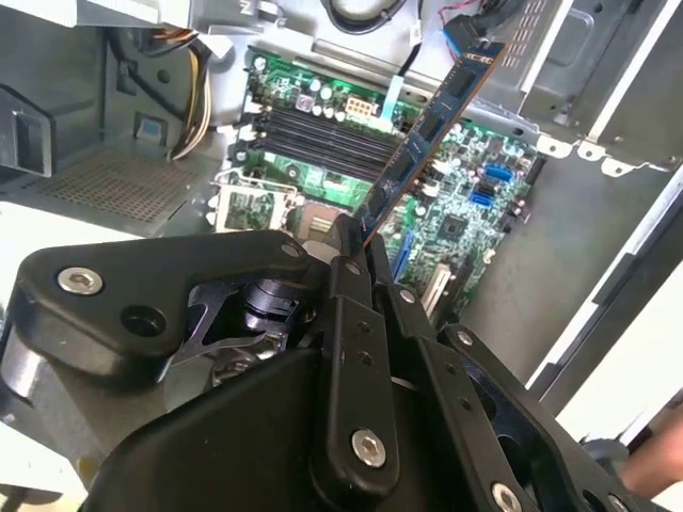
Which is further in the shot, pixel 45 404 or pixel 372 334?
pixel 372 334

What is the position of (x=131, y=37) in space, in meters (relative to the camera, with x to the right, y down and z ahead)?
(-0.155, -0.162, 0.310)

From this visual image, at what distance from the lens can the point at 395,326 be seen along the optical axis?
0.109 m

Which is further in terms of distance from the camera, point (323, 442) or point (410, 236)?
point (410, 236)

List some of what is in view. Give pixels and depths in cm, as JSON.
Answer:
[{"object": "ram stick", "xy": [432, 122], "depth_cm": 14.2}, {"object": "motherboard", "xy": [470, 204], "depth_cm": 36.1}]

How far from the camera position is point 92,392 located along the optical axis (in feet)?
0.211

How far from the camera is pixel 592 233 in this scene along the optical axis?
0.272 metres

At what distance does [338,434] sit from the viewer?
63 millimetres

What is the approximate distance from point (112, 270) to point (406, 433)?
0.199ft

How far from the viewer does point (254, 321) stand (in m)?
0.108

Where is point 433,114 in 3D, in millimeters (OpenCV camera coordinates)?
(32, -48, 143)

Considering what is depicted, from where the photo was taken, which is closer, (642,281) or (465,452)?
(465,452)

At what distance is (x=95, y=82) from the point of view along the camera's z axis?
31.3 centimetres

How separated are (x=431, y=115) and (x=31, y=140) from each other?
188mm

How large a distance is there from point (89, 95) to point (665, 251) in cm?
38.0

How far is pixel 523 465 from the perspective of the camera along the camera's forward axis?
3.52 inches

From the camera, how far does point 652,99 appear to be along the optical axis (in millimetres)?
250

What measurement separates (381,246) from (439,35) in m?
0.235
